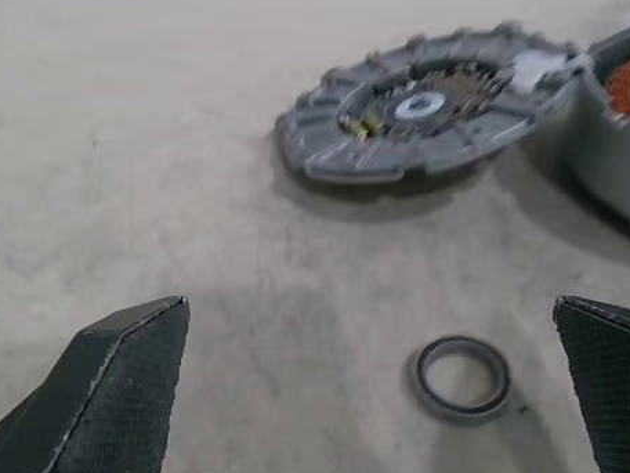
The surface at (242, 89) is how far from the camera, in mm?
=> 217 mm
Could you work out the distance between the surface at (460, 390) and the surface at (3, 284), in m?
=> 0.119 m
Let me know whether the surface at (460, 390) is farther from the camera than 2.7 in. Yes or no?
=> yes
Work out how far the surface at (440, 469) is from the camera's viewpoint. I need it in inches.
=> 4.0 in
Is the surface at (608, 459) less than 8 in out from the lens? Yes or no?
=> yes
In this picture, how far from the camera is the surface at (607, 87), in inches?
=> 6.2 in
